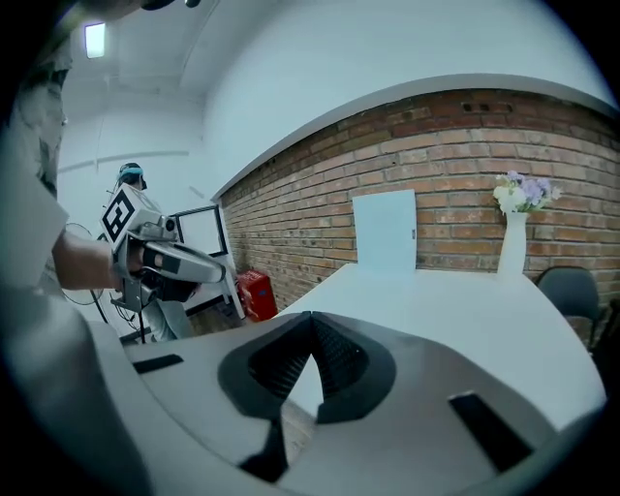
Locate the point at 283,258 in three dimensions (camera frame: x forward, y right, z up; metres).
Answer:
(1.134, -0.214, -0.125)

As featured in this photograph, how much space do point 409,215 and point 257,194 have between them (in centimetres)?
112.9

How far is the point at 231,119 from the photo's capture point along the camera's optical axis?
993 millimetres

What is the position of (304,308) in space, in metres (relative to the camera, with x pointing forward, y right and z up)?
(0.433, -0.018, -0.207)

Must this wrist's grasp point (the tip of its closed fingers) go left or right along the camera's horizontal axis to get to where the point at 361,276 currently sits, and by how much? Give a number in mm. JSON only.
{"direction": "right", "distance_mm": 222}

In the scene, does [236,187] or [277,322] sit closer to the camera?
[277,322]

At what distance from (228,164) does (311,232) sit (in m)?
1.03

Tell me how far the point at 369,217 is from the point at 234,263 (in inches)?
75.66

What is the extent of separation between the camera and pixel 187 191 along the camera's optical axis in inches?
61.79

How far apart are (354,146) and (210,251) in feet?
4.53

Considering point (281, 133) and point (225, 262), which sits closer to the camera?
point (281, 133)

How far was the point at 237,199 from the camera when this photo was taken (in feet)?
4.75

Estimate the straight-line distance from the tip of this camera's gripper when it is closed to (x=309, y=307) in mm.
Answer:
363

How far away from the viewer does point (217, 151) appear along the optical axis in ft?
4.17

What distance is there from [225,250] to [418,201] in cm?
148.6

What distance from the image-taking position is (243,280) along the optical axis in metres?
1.32

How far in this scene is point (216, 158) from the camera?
1311mm

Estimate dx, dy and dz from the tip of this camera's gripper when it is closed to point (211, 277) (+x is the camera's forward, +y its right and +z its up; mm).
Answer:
(46, -110, 11)

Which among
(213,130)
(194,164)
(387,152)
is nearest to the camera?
(387,152)

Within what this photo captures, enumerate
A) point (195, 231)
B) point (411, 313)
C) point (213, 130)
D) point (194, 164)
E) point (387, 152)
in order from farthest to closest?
point (194, 164), point (213, 130), point (195, 231), point (387, 152), point (411, 313)

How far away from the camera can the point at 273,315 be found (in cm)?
139.9

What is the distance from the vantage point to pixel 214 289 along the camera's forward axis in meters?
1.84

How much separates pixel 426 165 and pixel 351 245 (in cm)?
49.4

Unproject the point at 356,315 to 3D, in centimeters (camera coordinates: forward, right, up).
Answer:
(36.8, 12.4, -20.0)

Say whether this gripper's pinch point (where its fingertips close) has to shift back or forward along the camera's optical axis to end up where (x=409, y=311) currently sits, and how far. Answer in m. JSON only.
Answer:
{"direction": "forward", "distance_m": 0.225}

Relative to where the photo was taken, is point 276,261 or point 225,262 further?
point 225,262

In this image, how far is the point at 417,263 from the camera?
54.4 centimetres
